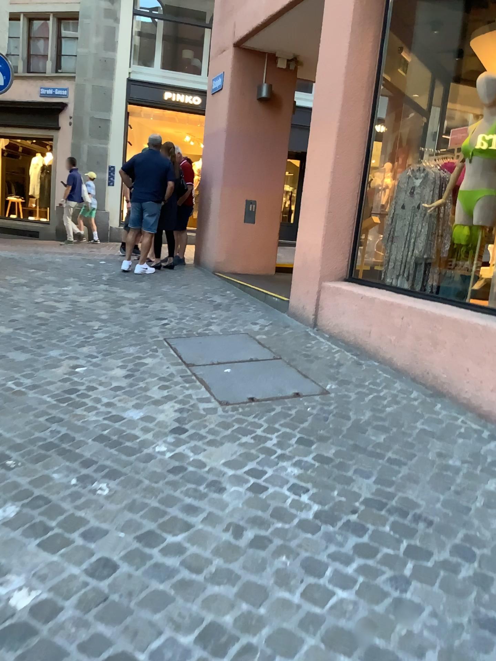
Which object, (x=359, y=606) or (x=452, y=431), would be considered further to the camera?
(x=452, y=431)

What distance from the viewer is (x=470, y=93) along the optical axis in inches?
151

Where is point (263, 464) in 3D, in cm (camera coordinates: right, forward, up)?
(7, 244, -63)

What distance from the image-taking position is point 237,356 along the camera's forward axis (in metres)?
3.96

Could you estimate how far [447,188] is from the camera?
4270 millimetres

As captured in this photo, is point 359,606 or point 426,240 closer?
point 359,606

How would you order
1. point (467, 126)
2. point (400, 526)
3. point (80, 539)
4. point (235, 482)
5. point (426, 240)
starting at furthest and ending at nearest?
point (426, 240), point (467, 126), point (235, 482), point (400, 526), point (80, 539)

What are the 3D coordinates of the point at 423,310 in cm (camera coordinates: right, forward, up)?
(116, 359, 9)

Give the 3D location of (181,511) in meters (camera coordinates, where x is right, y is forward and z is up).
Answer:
(-0.25, 2.05, -0.70)

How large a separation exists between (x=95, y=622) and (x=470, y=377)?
246cm

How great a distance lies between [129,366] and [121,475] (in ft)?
4.67

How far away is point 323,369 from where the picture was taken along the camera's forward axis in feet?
12.5

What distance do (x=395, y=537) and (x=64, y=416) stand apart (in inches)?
68.6

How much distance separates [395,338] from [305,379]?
75 centimetres

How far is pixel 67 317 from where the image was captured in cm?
480

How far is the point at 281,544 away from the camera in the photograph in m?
1.89

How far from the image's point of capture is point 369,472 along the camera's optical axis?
7.97ft

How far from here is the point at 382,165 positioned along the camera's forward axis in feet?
15.6

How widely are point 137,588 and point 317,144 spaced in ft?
12.8

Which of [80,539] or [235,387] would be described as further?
[235,387]

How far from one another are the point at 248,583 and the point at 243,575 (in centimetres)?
4

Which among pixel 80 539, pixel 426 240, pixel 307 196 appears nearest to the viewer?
pixel 80 539

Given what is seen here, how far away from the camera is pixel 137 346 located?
408cm
